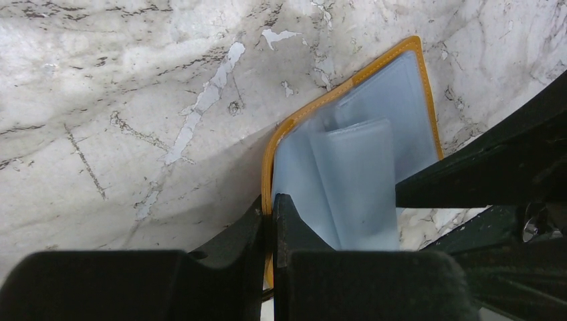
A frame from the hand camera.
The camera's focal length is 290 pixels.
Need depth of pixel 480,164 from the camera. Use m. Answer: Roughly 0.134 metres from the viewpoint.
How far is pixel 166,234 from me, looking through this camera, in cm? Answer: 13.6 centimetres, roughly.
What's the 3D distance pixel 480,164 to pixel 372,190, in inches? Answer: Roughly 2.3 inches in a straight line.
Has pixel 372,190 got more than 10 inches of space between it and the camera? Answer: No.
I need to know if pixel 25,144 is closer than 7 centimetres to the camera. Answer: No.
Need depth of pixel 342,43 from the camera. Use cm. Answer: It's 15.8 centimetres away.
